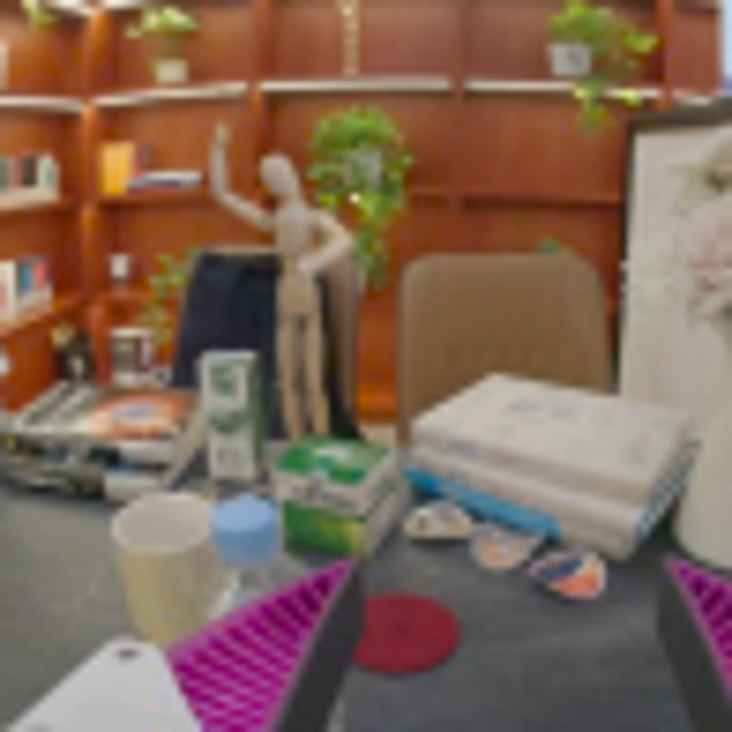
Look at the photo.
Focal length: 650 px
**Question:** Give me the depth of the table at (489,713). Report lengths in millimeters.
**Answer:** Maybe 374 mm.

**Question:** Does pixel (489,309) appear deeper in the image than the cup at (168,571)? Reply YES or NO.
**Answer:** YES

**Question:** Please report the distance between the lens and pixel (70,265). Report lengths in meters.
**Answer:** About 2.841 m from the camera.

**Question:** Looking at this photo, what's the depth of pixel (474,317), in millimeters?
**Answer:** It's about 1233 mm away.

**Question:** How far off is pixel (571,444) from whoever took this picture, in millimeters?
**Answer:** It's 562 mm away.

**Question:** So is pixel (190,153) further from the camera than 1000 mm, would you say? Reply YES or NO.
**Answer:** YES

